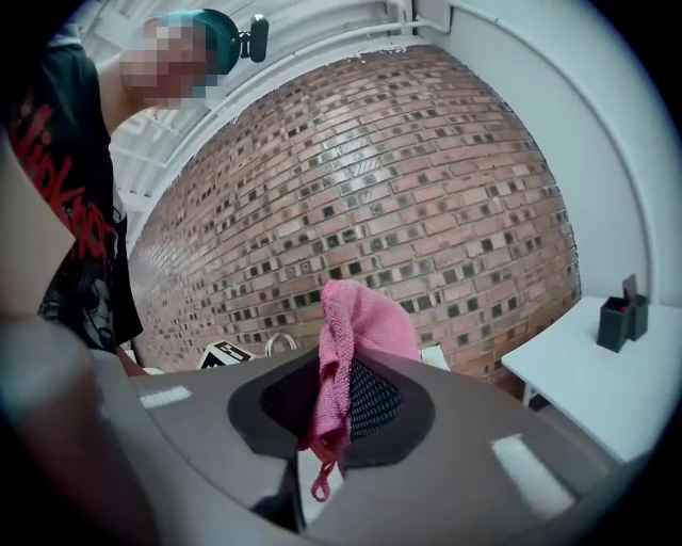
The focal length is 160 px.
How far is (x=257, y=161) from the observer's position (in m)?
0.70

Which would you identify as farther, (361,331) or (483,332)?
(483,332)

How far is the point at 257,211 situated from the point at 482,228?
0.94 m

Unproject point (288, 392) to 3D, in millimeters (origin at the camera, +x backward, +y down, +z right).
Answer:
(-66, 63, -26)

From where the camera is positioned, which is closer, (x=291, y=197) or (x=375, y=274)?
(x=375, y=274)

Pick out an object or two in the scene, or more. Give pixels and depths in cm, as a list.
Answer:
- pink cloth [356, 320]: 11.1 cm

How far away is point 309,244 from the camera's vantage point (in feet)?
2.03

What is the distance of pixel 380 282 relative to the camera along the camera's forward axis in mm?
553

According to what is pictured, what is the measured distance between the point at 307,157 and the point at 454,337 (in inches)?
37.01

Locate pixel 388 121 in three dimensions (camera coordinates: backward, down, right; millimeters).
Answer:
(-534, -623, 205)

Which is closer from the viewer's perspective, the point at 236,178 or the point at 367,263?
the point at 367,263

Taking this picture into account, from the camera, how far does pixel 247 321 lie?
0.70 meters

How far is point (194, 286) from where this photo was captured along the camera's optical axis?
0.83 meters

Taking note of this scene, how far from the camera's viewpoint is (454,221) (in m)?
0.49

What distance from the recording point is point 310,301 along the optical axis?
2.030 feet

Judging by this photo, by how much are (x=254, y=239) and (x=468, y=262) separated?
0.88 m

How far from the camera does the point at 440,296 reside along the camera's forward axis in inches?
19.74

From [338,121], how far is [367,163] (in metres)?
0.29
